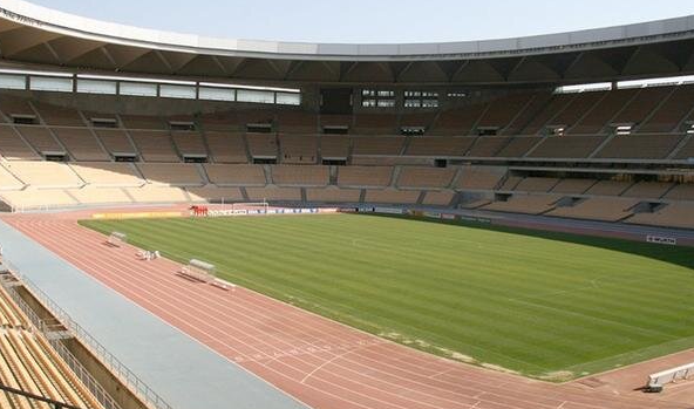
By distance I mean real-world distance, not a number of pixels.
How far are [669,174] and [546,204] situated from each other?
8296mm

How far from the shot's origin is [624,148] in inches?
1981

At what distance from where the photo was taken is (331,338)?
57.6ft

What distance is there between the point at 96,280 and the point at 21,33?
2667 cm

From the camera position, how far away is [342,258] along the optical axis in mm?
30159

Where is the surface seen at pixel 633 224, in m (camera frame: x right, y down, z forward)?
(18.17, 1.27, 44.27)

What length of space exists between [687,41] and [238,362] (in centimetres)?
4470

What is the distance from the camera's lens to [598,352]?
17.1 meters

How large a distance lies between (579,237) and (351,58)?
2408 centimetres

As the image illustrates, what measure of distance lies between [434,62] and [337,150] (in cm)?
1251

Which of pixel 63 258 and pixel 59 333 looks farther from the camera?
pixel 63 258

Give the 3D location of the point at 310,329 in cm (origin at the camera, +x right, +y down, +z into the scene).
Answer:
(-99, 334, 1826)

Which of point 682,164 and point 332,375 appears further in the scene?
point 682,164

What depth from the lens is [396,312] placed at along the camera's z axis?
804 inches

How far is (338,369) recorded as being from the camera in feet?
50.2

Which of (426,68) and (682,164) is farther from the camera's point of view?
(426,68)

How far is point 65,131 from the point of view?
2255 inches

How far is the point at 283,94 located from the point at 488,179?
23.4 metres

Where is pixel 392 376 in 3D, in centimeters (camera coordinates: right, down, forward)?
(98, 374, 1493)

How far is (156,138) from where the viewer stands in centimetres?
6177

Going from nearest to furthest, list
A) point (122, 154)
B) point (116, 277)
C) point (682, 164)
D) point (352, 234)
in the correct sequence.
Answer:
point (116, 277) < point (352, 234) < point (682, 164) < point (122, 154)

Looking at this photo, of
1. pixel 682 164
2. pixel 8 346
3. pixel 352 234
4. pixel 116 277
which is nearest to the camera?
pixel 8 346

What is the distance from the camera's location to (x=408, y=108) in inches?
2722
